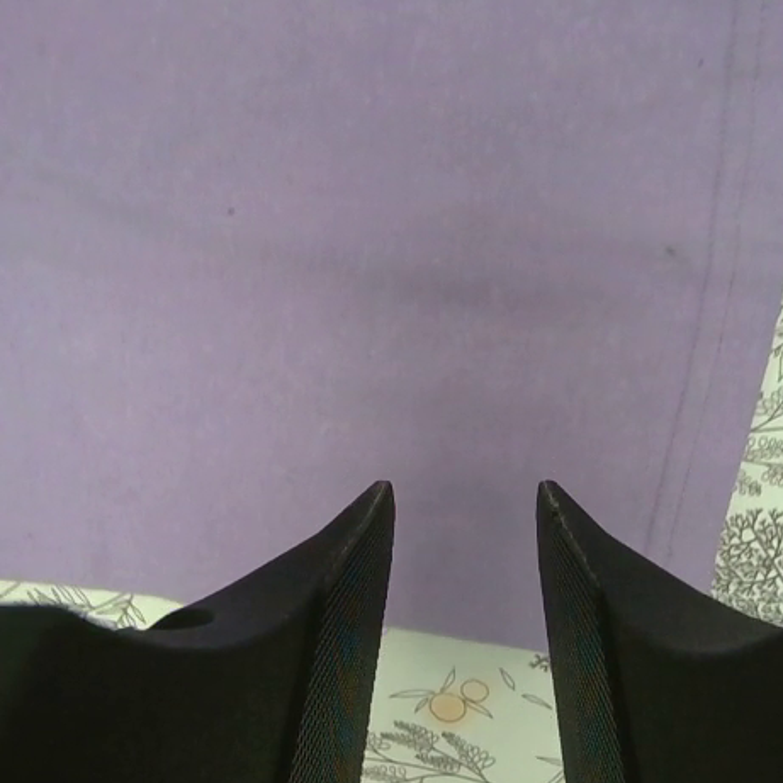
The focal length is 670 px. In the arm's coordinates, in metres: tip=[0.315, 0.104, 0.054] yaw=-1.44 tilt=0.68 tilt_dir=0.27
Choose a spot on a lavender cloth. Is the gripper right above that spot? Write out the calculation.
Lavender cloth: pixel (270, 255)
Going straight down, the gripper lands at: (482, 450)
Offset right in the image ≈ -0.058 m
Offset up in the image ≈ 0.054 m
Image right, in the arm's axes = (cos(yaw), sin(yaw)) = (cos(-1.44), sin(-1.44)) = (0.130, -0.991)
Image up, in the arm's axes = (-sin(yaw), cos(yaw)) = (0.991, 0.130)
Move = offset right × image right + offset up × image up = -0.058 × (0.130, -0.991) + 0.054 × (0.991, 0.130) = (0.046, 0.064) m
New position = tip + move = (0.315, 0.104) + (0.046, 0.064) = (0.361, 0.168) m
Distance to move = √(0.046² + 0.064²) = 0.079 m
Lined up (within 0.02 m)? 0.079 ≥ 0.02, so no
